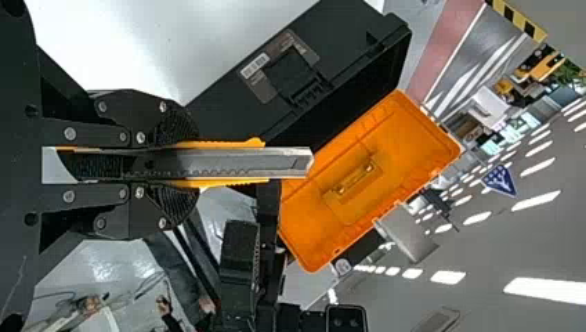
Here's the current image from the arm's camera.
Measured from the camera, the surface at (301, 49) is 18 in away.
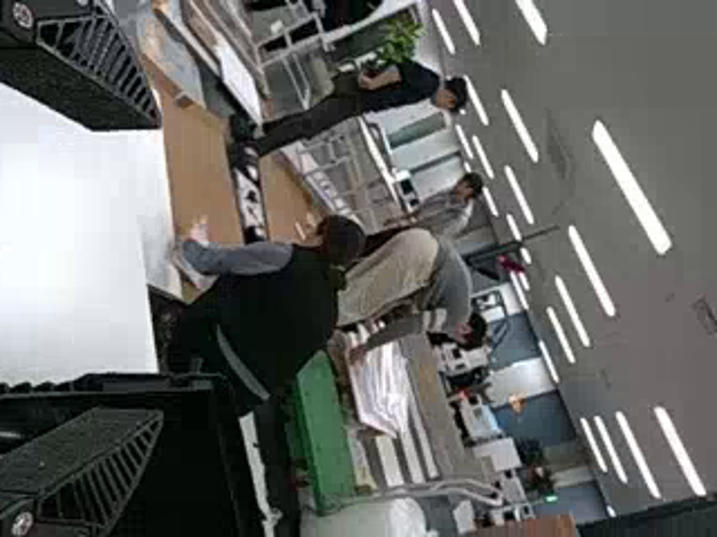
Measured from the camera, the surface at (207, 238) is 91 in away.
